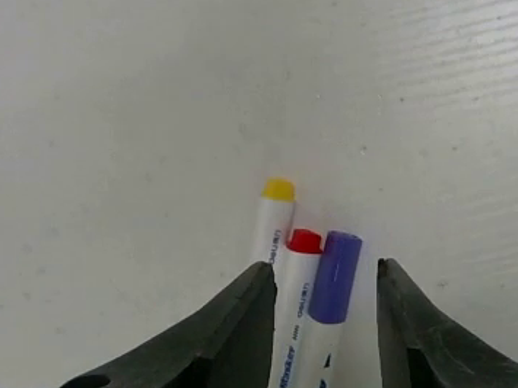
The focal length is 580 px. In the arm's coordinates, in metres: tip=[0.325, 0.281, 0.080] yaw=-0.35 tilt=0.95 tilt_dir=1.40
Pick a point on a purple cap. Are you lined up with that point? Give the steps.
Purple cap: at (340, 248)
Where the gripper would land if it went straight down: (371, 260)
Gap right in the image ≈ -0.010 m
Gap up in the image ≈ 0.004 m
Image right, in the arm's axes = (cos(yaw), sin(yaw)) = (cos(-0.35), sin(-0.35)) = (0.939, -0.343)
Image up, in the arm's axes = (-sin(yaw), cos(yaw)) = (0.343, 0.939)
Move = gap right × image right + gap up × image up = -0.010 × (0.939, -0.343) + 0.004 × (0.343, 0.939) = (-0.008, 0.007) m
Target = tip + move = (0.325, 0.281) + (-0.008, 0.007) = (0.317, 0.288) m
Length of the move = √((-0.008)² + 0.007²) = 0.011 m
Lined up (within 0.02 m)? 0.011 < 0.02, so yes
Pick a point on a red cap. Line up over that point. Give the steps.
Red cap: at (305, 241)
Where the gripper would land if it went straight down: (371, 260)
Gap right in the image ≈ -0.023 m
Gap up in the image ≈ 0.007 m
Image right, in the arm's axes = (cos(yaw), sin(yaw)) = (cos(-0.35), sin(-0.35)) = (0.939, -0.343)
Image up, in the arm's axes = (-sin(yaw), cos(yaw)) = (0.343, 0.939)
Move = gap right × image right + gap up × image up = -0.023 × (0.939, -0.343) + 0.007 × (0.343, 0.939) = (-0.019, 0.014) m
Target = tip + move = (0.325, 0.281) + (-0.019, 0.014) = (0.306, 0.295) m
Length of the move = √((-0.019)² + 0.014²) = 0.024 m
Already lined up (within 0.02 m)? 0.024 ≥ 0.02, so no
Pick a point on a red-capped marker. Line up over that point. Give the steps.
Red-capped marker: at (295, 273)
Where the gripper would land if it went straight down: (371, 260)
Gap right in the image ≈ -0.026 m
Gap up in the image ≈ -0.004 m
Image right, in the arm's axes = (cos(yaw), sin(yaw)) = (cos(-0.35), sin(-0.35)) = (0.939, -0.343)
Image up, in the arm's axes = (-sin(yaw), cos(yaw)) = (0.343, 0.939)
Move = gap right × image right + gap up × image up = -0.026 × (0.939, -0.343) + (-0.004) × (0.343, 0.939) = (-0.026, 0.005) m
Target = tip + move = (0.325, 0.281) + (-0.026, 0.005) = (0.299, 0.286) m
Length of the move = √((-0.026)² + 0.005²) = 0.026 m
Already lined up (within 0.02 m)? 0.026 ≥ 0.02, so no
